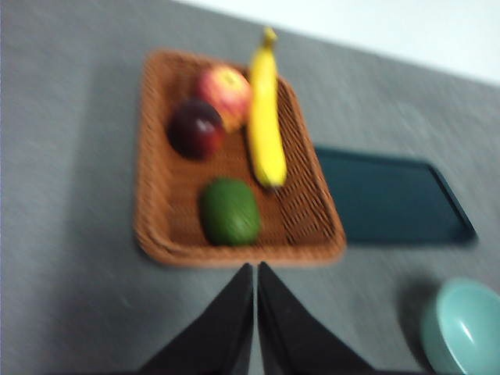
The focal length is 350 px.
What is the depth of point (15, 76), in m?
0.406
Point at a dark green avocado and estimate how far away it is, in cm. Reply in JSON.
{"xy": [230, 212], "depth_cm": 32.1}
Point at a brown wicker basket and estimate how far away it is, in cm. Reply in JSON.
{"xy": [155, 235], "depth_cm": 27.8}
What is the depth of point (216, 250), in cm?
29.2
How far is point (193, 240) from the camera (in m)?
0.349
